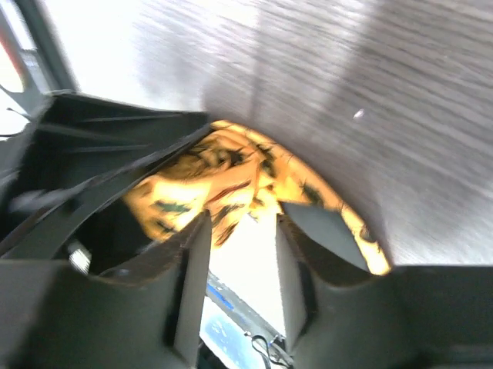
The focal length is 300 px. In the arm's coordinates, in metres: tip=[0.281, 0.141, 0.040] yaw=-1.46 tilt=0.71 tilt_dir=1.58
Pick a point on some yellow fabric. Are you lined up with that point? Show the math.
Yellow fabric: pixel (236, 173)
Where the gripper would land, going straight down: (274, 190)
Error right in the picture ≈ -0.011 m
Error up in the picture ≈ 0.019 m
Picture right, in the arm's axes = (cos(yaw), sin(yaw)) = (cos(-1.46), sin(-1.46)) = (0.111, -0.994)
Picture up, in the arm's axes = (-sin(yaw), cos(yaw)) = (0.994, 0.111)
Move = error right * picture right + error up * picture up = -0.011 * (0.111, -0.994) + 0.019 * (0.994, 0.111) = (0.018, 0.013) m
New position = tip + move = (0.281, 0.141) + (0.018, 0.013) = (0.299, 0.154) m
Length of the move = sqrt(0.018^2 + 0.013^2) = 0.022 m
Lined up (within 0.02 m)? 0.022 >= 0.02, so no
